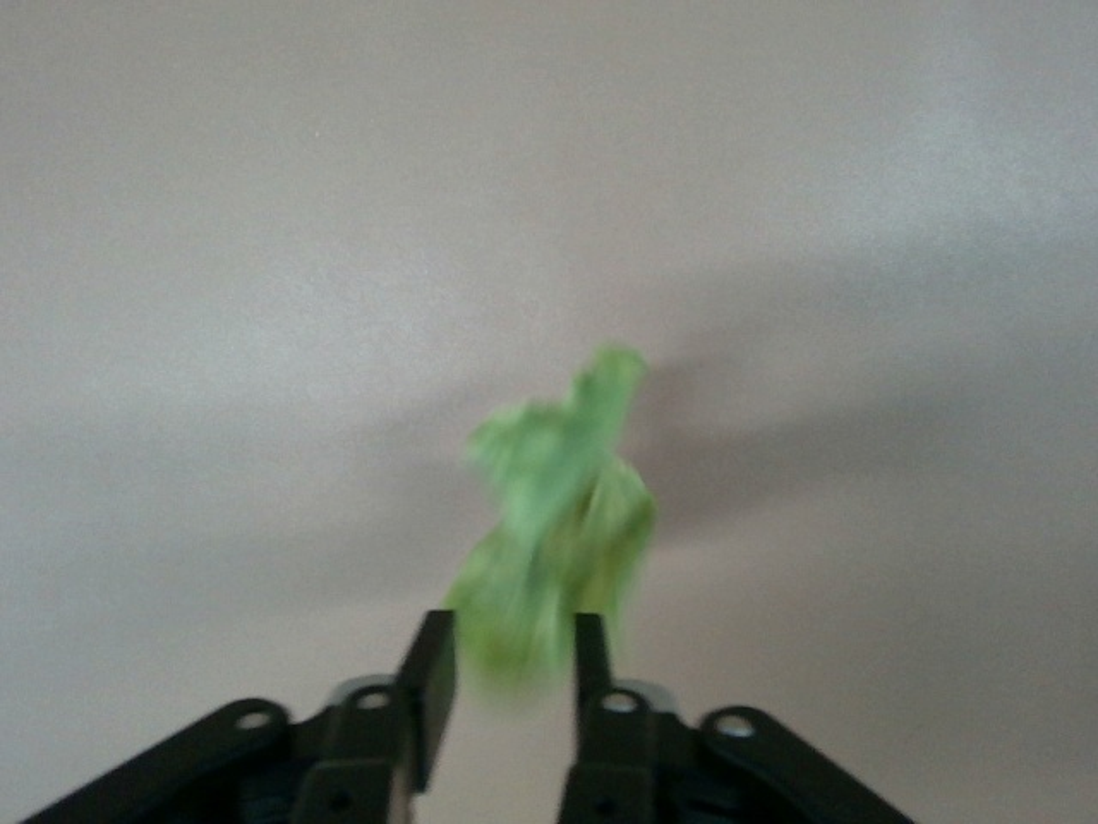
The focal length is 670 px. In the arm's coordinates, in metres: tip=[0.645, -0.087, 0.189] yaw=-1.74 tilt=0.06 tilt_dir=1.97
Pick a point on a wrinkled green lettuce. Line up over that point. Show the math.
Wrinkled green lettuce: pixel (561, 553)
Going straight down, the gripper lands at: (525, 614)
Gap right in the image ≈ 0.010 m
Gap up in the image ≈ 0.013 m
Image right, in the arm's axes = (cos(yaw), sin(yaw)) = (cos(-1.74), sin(-1.74)) = (-0.168, -0.986)
Image up, in the arm's axes = (-sin(yaw), cos(yaw)) = (0.986, -0.168)
Move = gap right × image right + gap up × image up = 0.010 × (-0.168, -0.986) + 0.013 × (0.986, -0.168) = (0.011, -0.012) m
Goal = tip + move = (0.645, -0.087) + (0.011, -0.012) = (0.656, -0.099) m
Distance to move = √(0.011² + (-0.012)²) = 0.016 m
Lined up to begin with (within 0.02 m)? 0.016 < 0.02, so yes
